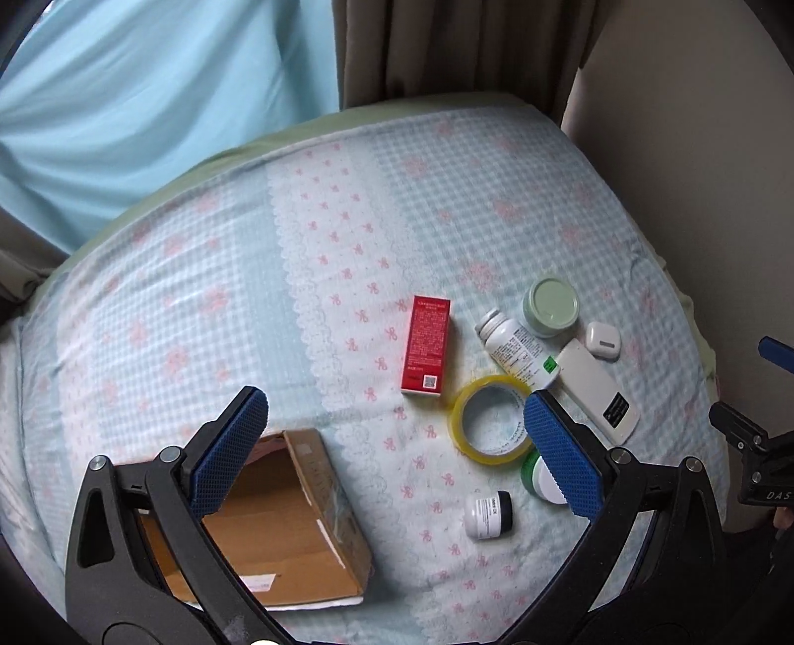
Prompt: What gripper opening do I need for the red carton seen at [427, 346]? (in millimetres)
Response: 43 mm.

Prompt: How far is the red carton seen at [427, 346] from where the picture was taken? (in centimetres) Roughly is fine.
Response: 33 cm.

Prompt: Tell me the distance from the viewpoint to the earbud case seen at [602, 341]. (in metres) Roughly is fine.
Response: 0.34 m.

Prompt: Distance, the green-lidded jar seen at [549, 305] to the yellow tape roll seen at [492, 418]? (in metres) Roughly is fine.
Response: 0.15 m.

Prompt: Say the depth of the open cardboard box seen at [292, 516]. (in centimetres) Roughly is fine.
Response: 28 cm.

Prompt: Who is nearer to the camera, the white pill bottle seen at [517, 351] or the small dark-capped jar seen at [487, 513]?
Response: The small dark-capped jar.

